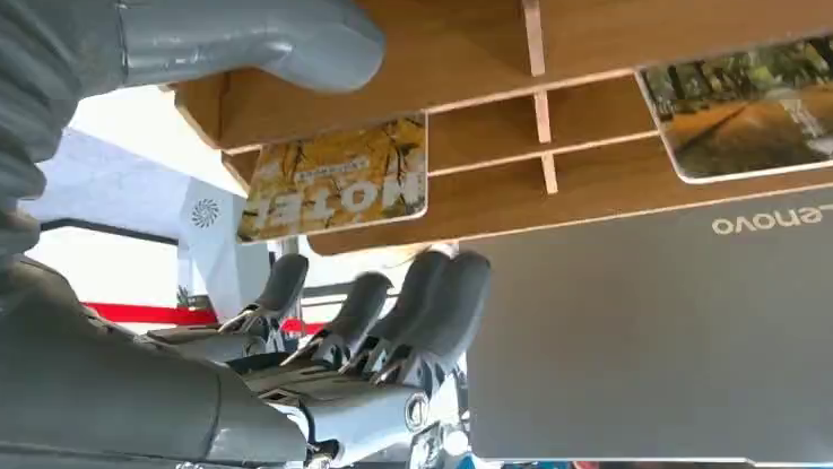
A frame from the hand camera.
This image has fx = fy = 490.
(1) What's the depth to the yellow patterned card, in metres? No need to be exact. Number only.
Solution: 0.14
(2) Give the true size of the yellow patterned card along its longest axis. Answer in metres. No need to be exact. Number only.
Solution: 0.05
